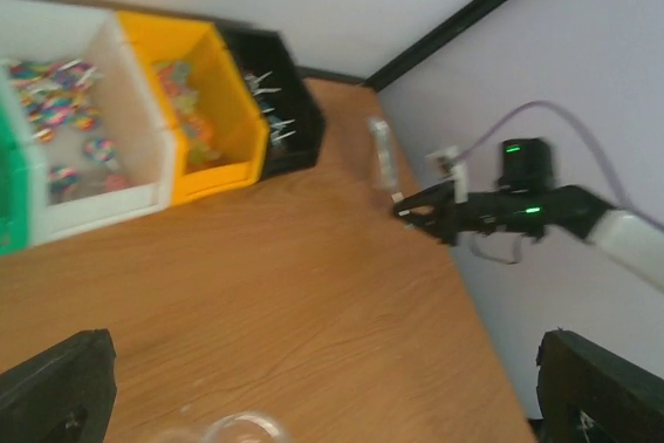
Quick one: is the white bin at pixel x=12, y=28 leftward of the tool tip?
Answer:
Yes
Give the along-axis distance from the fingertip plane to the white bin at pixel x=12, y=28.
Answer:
Roughly 0.310 m
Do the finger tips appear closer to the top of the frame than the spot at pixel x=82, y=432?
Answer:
Yes
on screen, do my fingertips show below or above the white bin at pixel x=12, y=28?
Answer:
Below
